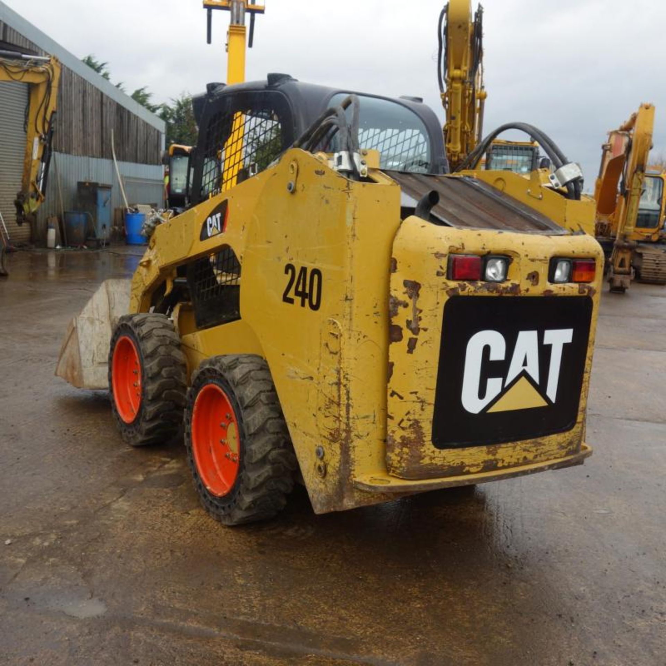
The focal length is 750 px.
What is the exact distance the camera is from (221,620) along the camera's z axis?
2.71 m

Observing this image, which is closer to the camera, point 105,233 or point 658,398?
point 658,398

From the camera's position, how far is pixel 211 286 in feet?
13.7

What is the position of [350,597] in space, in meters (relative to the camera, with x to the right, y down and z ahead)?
(0.07, 1.04, 2.93)

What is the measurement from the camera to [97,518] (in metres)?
3.47

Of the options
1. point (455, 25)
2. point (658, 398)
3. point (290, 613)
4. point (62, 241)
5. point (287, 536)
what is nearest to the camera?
point (290, 613)

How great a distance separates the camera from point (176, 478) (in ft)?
13.2

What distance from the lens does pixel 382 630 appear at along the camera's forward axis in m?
2.72

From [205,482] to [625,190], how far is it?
46.7ft

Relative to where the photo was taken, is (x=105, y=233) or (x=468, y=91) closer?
(x=468, y=91)

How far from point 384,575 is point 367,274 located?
1.29 m

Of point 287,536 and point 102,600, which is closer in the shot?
point 102,600

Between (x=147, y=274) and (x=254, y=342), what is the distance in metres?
1.38

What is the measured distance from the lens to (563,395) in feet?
10.4

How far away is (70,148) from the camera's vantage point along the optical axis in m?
19.3

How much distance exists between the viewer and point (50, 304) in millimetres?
9609

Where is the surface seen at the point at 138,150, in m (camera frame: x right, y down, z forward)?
(-6.65, -6.24, 25.45)

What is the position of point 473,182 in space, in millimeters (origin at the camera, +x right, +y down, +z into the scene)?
(729, -777, 3865)

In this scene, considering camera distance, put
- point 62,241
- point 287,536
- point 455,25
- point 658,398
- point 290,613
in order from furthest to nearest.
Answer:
1. point 62,241
2. point 455,25
3. point 658,398
4. point 287,536
5. point 290,613

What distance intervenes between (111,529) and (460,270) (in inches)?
76.6

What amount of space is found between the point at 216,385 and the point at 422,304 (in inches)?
46.3

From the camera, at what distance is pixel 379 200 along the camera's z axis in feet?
9.05

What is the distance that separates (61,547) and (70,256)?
46.1ft
